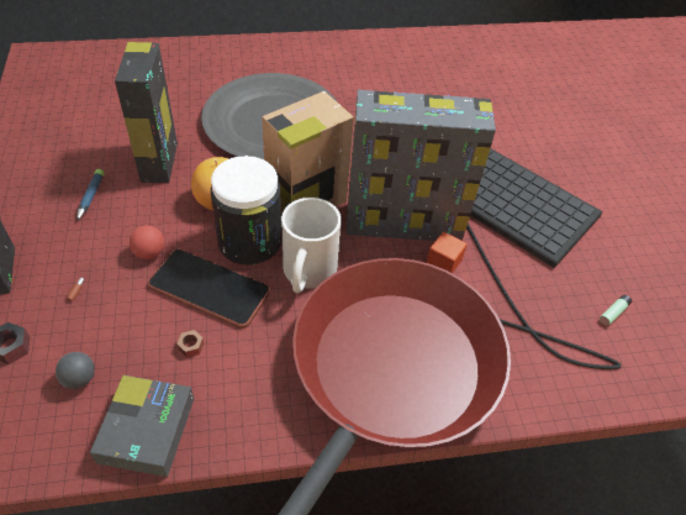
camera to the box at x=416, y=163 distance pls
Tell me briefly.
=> Somewhere near 762 mm.
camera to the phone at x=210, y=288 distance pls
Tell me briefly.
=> Somewhere near 788 mm.
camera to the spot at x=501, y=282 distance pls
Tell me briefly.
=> Somewhere near 830 mm.
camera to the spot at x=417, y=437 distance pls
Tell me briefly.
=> Somewhere near 682 mm.
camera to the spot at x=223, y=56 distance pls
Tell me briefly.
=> Somewhere near 1112 mm.
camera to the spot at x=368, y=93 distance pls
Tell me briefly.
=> Somewhere near 748 mm.
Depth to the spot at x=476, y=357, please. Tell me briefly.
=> 750 mm.
